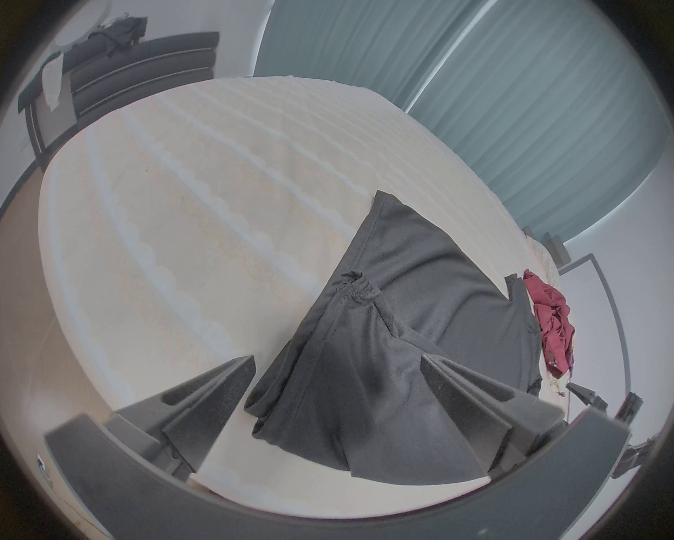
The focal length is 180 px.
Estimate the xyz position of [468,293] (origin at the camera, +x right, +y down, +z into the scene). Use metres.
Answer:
(0.198, 0.035, 0.237)

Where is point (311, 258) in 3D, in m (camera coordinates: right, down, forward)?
(-0.022, -0.010, 0.162)

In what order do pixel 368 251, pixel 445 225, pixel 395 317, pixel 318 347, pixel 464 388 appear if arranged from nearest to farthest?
pixel 464 388
pixel 318 347
pixel 395 317
pixel 368 251
pixel 445 225

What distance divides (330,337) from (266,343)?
0.154ft

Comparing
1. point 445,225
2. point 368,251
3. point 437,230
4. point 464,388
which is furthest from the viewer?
point 445,225

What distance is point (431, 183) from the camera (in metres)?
0.386

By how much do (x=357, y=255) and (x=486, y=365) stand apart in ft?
0.810

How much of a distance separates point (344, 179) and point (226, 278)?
0.647 ft

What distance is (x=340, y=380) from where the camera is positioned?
0.119 meters

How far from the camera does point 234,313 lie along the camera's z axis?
0.117m

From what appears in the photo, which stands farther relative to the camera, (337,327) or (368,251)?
(368,251)

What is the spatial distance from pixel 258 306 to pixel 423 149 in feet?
2.293

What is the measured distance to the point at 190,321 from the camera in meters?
0.101

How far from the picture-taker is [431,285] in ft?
0.678

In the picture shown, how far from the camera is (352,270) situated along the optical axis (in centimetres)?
17.0

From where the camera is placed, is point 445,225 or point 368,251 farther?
point 445,225

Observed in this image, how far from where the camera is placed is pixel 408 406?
0.128 metres

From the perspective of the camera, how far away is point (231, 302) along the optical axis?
0.390 feet

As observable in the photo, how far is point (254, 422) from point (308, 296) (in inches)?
3.89

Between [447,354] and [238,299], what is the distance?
0.699 ft

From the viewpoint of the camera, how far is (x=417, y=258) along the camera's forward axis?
0.207 meters

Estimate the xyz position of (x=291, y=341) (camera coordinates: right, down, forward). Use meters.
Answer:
(-0.031, 0.050, 0.122)

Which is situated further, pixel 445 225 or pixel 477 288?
pixel 445 225
